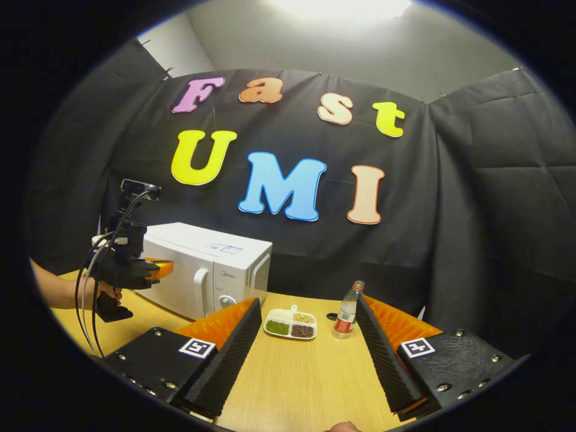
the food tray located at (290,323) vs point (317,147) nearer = The food tray located at (290,323)
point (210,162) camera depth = 0.818 m
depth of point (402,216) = 0.754 m
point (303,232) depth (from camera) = 0.806 m
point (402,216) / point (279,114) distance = 0.800 m
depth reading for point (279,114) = 0.815 m
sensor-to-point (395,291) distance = 0.734 m
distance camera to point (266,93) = 0.819 m
